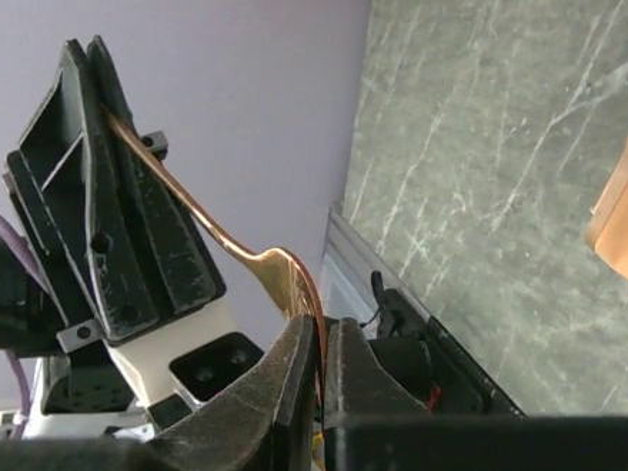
The spot at (463, 266) closer than the spot at (179, 176)?
a) Yes b) No
a
Find the distance between the spot at (338, 80) and the camera.
a) 75.7 cm b) 46.2 cm
a
Which one is farther, camera-wise: the spot at (246, 39) or the spot at (588, 50)?
a) the spot at (588, 50) b) the spot at (246, 39)
b
how far away is the spot at (408, 4) from the camera in this shot
a) 35.3 cm b) 63.0 cm
b
Tell me the distance from the viewpoint to the spot at (183, 346).
a) 50.3 cm b) 30.0 cm c) 10.7 cm d) 17.9 cm
b
